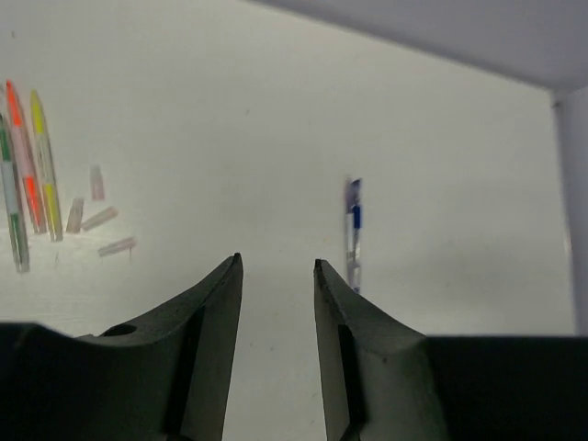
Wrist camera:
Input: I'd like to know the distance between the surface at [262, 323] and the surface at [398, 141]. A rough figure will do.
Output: It comes to 32cm.
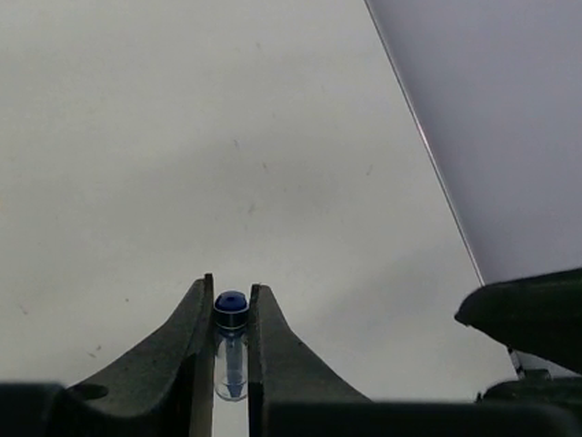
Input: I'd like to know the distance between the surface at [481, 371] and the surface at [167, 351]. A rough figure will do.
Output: It comes to 63cm.
